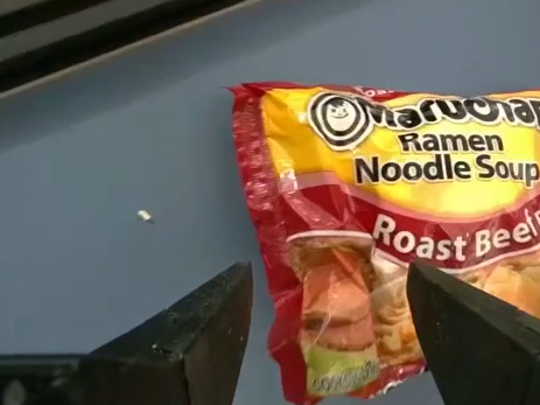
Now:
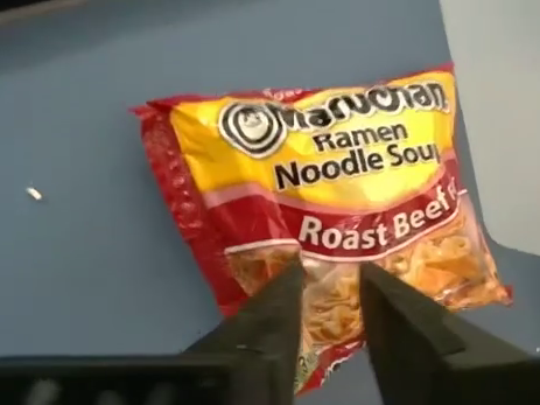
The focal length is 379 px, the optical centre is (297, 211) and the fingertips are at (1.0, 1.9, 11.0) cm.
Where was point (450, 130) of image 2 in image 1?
out of view
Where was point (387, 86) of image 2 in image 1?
[486, 98]
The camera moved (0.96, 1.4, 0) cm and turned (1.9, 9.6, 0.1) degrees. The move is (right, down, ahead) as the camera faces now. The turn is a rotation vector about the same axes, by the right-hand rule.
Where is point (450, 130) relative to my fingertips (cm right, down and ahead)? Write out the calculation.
Match in image 1: out of view, so can't triangulate
Estimated depth ≈ 14.0 cm
Right of the camera = (x − centre x) × depth ÷ focal length = (450 − 297) × 14.0 ÷ 379 = 5.7 cm
Down from the camera = (y − centre y) × depth ÷ focal length = (130 − 211) × 14.0 ÷ 379 = -3.0 cm
Offset = (right, down, depth) − fingertips = (5.7, -3.0, 14.0) − (1.0, 1.9, 11.0) = (4.7, -4.9, 3.0) cm
If I closed now, would that point be between the fingertips? no
